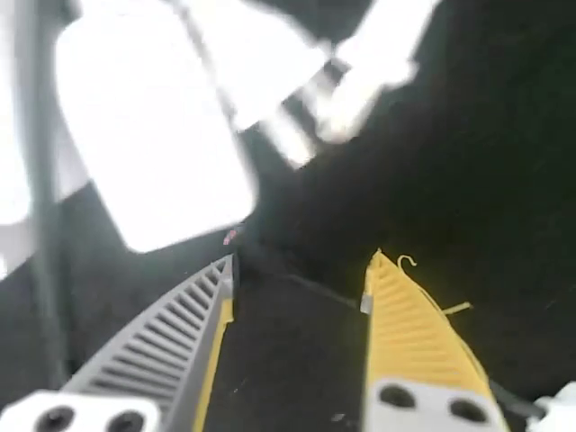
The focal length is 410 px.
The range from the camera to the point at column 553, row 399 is 5.7 in.
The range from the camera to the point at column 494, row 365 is 5.5 in.
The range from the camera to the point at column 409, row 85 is 4.0 in.
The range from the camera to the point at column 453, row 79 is 4.0 in.
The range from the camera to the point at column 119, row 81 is 3.1 in.
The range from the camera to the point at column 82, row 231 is 4.4 in.
